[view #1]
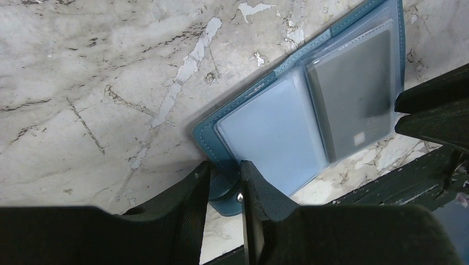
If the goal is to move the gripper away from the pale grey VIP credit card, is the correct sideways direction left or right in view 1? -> left
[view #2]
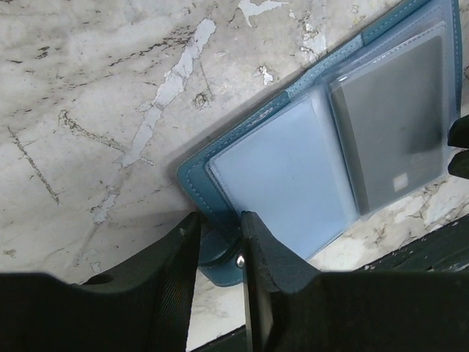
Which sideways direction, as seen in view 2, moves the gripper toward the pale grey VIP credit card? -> right
